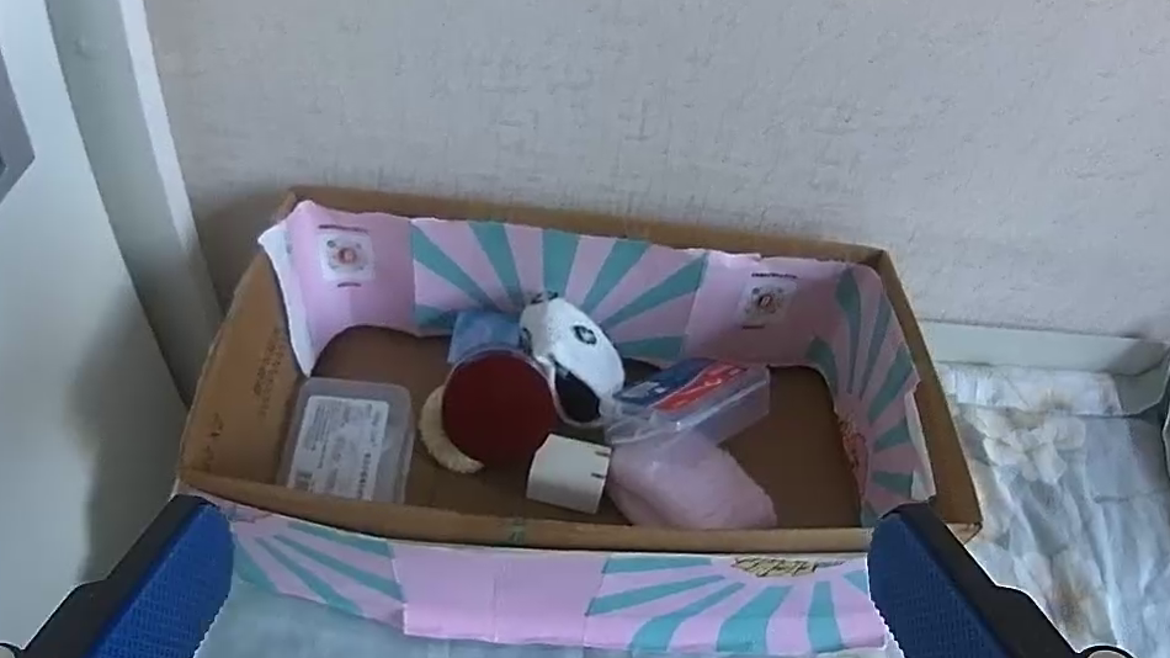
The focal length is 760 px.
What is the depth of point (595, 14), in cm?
29.4
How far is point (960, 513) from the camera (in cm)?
28.2
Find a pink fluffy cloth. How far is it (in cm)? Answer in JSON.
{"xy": [686, 483], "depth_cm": 34.6}
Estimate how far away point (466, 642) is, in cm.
32.9
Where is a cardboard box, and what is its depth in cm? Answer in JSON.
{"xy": [242, 410], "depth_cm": 31.0}
